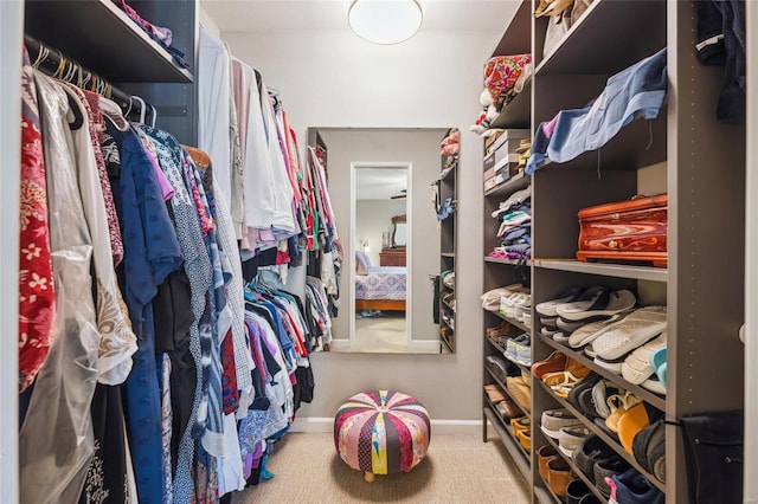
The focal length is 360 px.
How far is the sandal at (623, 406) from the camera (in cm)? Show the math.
Opposite edges: (635, 395), (607, 429)
Physical size parallel to the image plane ≈ 12.2 cm
Size in the image = sqrt((635 - 607)^2 + (429 - 395)^2) = 44 px
Distance = focal length * physical size / size in the image = 360 * 12.2 / 44 = 99.8 cm
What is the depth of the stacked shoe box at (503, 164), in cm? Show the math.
Opposite edges: (495, 130), (495, 186)
Physical size parallel to the image plane ≈ 27.3 cm
Size in the image = 186 - 130 = 56 px
Distance = focal length * physical size / size in the image = 360 * 27.3 / 56 = 175.5 cm
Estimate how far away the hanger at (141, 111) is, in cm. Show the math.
Opposite edges: (135, 95), (143, 124)
Physical size parallel to the image plane ≈ 8.7 cm
Size in the image = sqrt((143 - 135)^2 + (124 - 95)^2) = 30 px
Distance = focal length * physical size / size in the image = 360 * 8.7 / 30 = 104.4 cm
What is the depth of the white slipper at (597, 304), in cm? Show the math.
Opposite edges: (556, 310), (636, 299)
Physical size parallel to the image plane ≈ 27.2 cm
Size in the image = sqrt((636 - 556)^2 + (310 - 299)^2) = 81 px
Distance = focal length * physical size / size in the image = 360 * 27.2 / 81 = 120.9 cm
